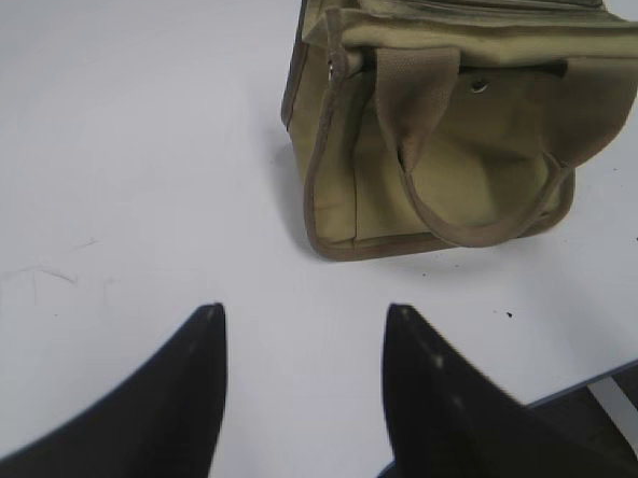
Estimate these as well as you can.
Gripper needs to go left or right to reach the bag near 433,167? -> right
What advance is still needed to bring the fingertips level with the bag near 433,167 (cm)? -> 27.6
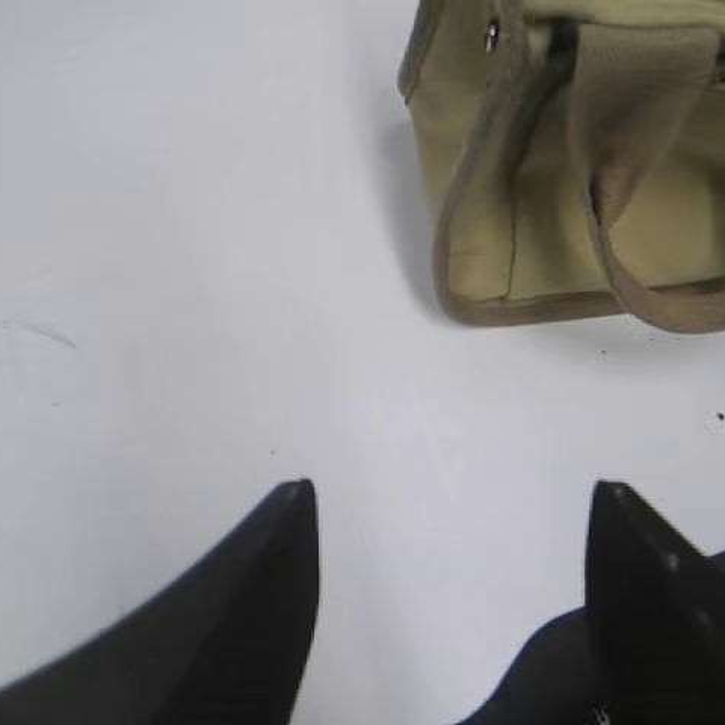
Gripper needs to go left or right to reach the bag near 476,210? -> right
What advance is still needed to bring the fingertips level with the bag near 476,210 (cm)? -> 23.6
